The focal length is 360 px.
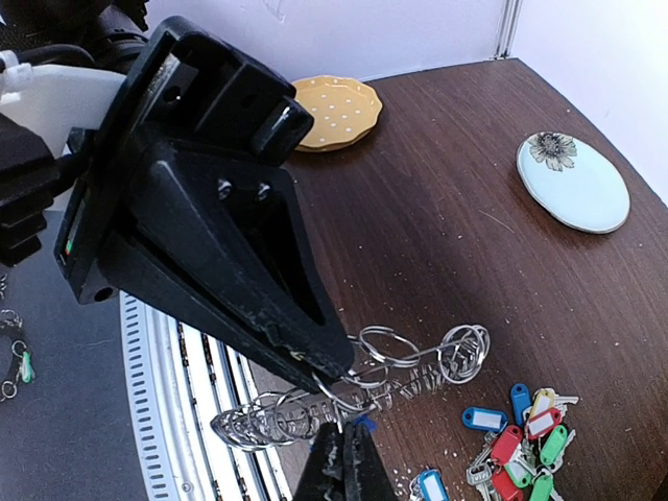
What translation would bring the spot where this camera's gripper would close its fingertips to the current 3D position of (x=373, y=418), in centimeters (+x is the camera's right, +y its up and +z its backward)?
(3.3, -11.5, -23.3)

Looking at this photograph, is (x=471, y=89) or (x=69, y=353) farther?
(x=471, y=89)

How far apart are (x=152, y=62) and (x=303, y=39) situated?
0.596 meters

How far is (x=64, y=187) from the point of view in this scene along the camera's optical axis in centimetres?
7.5

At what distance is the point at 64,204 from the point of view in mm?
95

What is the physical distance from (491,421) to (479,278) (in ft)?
0.545

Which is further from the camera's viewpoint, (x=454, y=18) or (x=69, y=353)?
(x=454, y=18)

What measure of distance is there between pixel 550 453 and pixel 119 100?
0.420m

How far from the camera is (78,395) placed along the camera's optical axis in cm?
33.7

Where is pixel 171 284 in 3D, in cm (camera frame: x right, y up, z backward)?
(-4.6, -1.0, -9.0)

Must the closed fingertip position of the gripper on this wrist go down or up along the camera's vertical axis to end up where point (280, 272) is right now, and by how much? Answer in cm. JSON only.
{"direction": "up", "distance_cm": 4.6}

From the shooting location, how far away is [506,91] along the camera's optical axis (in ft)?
1.934

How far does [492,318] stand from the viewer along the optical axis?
36.9cm

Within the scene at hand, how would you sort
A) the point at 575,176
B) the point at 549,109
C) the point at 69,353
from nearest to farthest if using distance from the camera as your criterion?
1. the point at 69,353
2. the point at 575,176
3. the point at 549,109

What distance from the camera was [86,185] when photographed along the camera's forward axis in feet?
0.301

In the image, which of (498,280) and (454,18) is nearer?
(498,280)

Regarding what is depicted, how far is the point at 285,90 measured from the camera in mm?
114

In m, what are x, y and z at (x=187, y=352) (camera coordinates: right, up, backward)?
(-0.173, -0.120, -0.369)

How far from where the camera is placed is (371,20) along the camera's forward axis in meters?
0.581

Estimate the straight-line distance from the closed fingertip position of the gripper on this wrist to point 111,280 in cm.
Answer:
8.6

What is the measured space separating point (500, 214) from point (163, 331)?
0.455 m

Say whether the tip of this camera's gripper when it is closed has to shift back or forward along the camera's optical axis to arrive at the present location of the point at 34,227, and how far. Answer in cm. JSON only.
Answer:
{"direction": "back", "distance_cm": 3.3}

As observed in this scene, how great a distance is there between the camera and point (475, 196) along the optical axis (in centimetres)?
45.8

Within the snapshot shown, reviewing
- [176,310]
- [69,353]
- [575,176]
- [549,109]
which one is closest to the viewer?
[176,310]

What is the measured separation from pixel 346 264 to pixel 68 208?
0.337 m

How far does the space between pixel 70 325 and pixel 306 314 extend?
18.56 inches

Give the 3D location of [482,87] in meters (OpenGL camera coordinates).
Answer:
(0.277, 0.308, -0.597)
